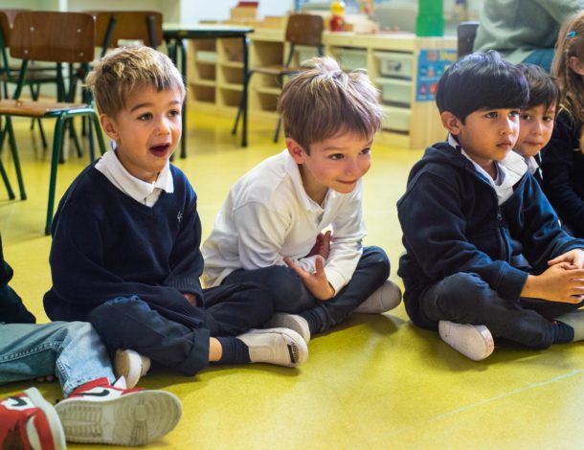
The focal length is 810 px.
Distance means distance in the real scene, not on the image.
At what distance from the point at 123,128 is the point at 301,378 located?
2.04 feet

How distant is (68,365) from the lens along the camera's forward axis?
1.47m

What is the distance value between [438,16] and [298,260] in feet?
10.1

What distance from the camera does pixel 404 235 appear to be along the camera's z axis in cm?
191

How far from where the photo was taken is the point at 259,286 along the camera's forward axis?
180 cm

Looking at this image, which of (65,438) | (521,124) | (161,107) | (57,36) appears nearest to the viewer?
(65,438)

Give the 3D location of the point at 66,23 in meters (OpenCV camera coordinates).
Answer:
(-0.92, -0.82, 3.29)

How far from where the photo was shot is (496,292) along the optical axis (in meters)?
1.77

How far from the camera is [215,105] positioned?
6027 mm

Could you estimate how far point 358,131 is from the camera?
1.76 m

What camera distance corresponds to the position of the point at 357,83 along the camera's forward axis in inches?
71.2

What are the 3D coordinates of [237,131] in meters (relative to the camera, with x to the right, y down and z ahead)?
(-0.35, -0.60, 5.20)

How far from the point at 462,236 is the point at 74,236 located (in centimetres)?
85

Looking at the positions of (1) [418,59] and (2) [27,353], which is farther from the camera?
(1) [418,59]

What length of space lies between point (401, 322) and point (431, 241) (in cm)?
29

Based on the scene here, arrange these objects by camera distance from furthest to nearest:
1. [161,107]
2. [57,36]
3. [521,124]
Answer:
[57,36] > [521,124] > [161,107]

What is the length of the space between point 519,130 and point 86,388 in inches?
48.3

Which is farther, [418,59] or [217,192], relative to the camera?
[418,59]

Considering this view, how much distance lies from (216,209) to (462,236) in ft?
4.62

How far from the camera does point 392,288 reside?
201 cm

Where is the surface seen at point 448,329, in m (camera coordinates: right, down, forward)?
(0.36, 0.24, 1.83)

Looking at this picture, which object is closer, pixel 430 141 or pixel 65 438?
pixel 65 438

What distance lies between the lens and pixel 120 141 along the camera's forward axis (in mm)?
1636
